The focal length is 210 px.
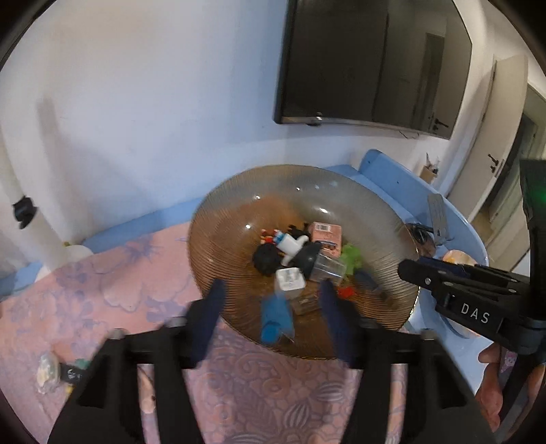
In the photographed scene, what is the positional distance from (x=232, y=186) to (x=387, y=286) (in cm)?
23.2

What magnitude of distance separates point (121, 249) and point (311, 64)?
13.44 inches

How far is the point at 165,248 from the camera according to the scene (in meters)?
0.257

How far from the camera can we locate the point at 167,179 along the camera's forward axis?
303 mm

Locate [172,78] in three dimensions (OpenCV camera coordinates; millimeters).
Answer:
(-130, -197, 202)

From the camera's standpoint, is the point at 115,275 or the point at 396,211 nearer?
the point at 115,275

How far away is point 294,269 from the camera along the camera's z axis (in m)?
0.229

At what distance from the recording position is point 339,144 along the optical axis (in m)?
0.467

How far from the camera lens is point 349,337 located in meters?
0.072

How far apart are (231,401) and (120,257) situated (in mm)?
222

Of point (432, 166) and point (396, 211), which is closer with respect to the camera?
point (396, 211)

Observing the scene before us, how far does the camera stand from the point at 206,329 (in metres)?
0.083

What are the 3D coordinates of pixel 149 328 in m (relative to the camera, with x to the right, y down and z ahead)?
(-0.134, 0.111, 0.186)

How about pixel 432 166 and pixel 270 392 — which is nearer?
pixel 270 392

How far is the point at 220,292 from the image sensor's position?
0.109 meters

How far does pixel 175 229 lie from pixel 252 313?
0.556 feet

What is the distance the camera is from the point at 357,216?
29.8 cm

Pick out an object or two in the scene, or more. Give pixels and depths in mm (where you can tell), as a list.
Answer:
- white charger (290,280): 218 mm
- black ball (268,260): 242 mm
- wide ribbed brown glass bowl (239,205)
